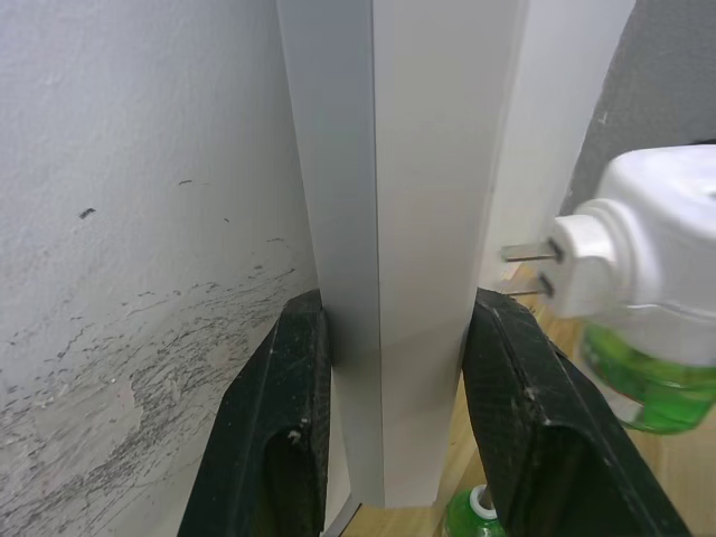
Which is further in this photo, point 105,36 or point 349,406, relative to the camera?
point 349,406

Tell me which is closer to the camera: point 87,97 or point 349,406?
point 87,97

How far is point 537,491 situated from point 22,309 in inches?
3.27

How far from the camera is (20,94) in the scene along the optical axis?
0.198 ft

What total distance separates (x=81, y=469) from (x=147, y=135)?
0.07m

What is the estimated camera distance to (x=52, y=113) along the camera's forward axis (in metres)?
0.06

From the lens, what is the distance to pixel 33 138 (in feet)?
0.21

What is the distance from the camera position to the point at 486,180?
0.07 m

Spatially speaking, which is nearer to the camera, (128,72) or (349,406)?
(128,72)

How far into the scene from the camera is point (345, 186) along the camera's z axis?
6.7 cm

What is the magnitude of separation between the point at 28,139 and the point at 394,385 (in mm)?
73

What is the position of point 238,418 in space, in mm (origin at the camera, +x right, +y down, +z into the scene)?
(-17, 22, 63)

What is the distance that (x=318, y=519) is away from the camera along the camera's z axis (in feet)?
0.23

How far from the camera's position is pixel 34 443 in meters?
0.08

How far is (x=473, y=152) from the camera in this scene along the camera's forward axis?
0.209 feet

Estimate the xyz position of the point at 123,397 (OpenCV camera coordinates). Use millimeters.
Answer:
(-51, 29, 96)

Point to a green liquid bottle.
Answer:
(644, 382)
